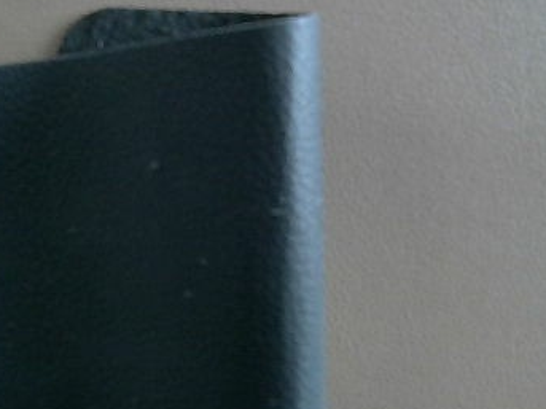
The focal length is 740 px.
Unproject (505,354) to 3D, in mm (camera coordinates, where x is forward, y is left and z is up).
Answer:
(153, -47, -30)

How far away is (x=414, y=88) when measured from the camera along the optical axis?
141mm

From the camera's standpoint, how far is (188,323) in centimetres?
12.8

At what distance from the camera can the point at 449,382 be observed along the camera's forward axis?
0.504 ft

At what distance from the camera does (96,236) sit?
0.419 ft

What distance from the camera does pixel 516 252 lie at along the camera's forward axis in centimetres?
14.9

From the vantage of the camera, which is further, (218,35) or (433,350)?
(433,350)

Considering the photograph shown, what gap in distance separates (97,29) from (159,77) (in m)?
0.019

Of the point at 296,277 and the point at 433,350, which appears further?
the point at 433,350

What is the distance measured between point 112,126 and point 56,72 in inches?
0.56

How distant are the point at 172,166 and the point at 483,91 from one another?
6.1 cm

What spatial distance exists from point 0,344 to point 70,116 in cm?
4.5

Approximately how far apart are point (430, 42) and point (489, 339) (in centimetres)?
6.1

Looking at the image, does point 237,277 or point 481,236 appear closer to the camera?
point 237,277

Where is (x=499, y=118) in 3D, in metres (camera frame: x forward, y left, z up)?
(0.143, -0.042, 0.016)

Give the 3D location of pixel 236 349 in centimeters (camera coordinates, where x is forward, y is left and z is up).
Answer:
(12.8, 0.6, -2.5)

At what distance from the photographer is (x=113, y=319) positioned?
0.424 ft

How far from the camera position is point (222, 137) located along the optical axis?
0.122 meters

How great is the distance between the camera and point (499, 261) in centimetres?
14.9

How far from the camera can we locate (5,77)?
0.421ft
